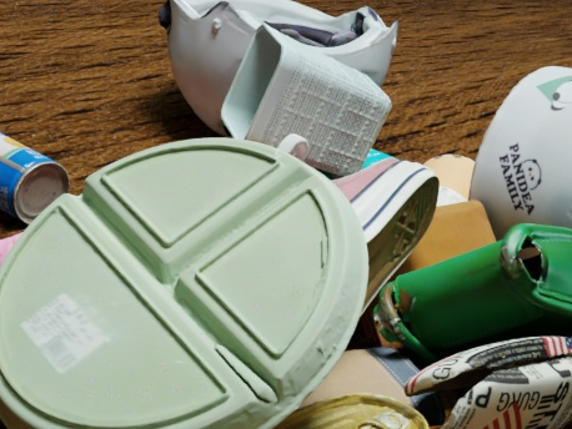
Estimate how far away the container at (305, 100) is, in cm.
97.2
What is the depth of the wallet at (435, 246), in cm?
86.4
